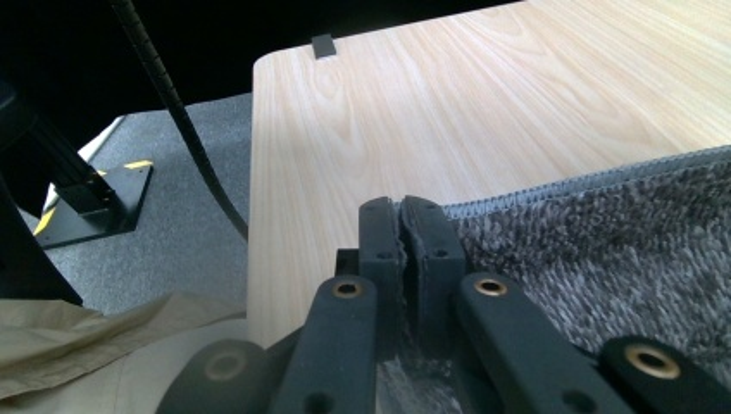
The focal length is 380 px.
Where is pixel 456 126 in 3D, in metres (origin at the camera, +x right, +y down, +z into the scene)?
(0.066, -0.058, 0.267)

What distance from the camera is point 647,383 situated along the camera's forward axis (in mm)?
50

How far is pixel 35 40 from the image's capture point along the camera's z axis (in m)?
1.085

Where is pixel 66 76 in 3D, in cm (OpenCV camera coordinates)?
(-94.2, -41.5, 117.5)

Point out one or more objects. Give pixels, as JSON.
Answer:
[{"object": "fuzzy cloth", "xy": [606, 259]}]

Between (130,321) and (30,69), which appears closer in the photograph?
(130,321)

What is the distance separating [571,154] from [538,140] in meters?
0.022

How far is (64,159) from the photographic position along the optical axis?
3.566 feet

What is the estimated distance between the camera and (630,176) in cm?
15.0

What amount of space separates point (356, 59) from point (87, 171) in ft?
3.874

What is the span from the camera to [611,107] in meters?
0.260

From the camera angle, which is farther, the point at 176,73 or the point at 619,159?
the point at 176,73

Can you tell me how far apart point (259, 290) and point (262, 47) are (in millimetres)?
1168

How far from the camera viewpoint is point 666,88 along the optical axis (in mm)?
267

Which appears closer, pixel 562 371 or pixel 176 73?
pixel 562 371

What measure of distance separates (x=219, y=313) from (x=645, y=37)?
43.2 centimetres

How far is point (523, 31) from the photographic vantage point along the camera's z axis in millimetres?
348

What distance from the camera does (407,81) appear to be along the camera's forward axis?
12.40 inches
